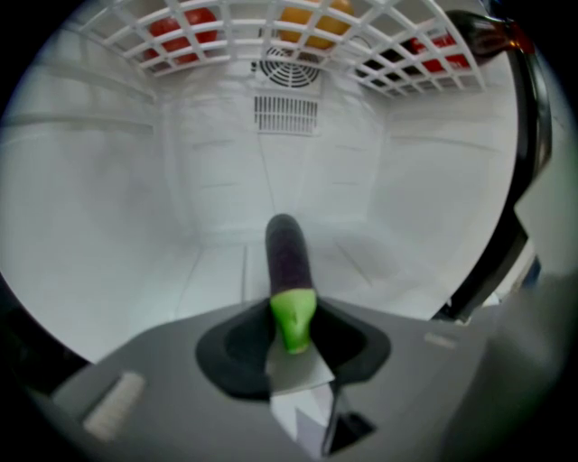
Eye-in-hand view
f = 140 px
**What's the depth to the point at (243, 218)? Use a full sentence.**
The point at (243, 218) has a depth from the camera of 20.1 cm.

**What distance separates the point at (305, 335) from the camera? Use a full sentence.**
The camera's distance to the point at (305, 335) comes out to 7.9 cm.

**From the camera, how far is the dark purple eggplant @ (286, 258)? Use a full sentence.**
As far as I can tell, the dark purple eggplant @ (286, 258) is 10.2 cm from the camera.

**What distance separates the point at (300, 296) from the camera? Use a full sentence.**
In this image, the depth of the point at (300, 296) is roughly 8.0 cm.

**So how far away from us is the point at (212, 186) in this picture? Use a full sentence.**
The point at (212, 186) appears at a camera distance of 16.9 cm.

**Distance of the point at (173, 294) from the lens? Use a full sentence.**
The camera sees the point at (173, 294) at a depth of 10.6 cm.

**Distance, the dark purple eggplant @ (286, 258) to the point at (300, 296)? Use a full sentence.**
The 3D distance between the dark purple eggplant @ (286, 258) and the point at (300, 296) comes to 3.1 cm.

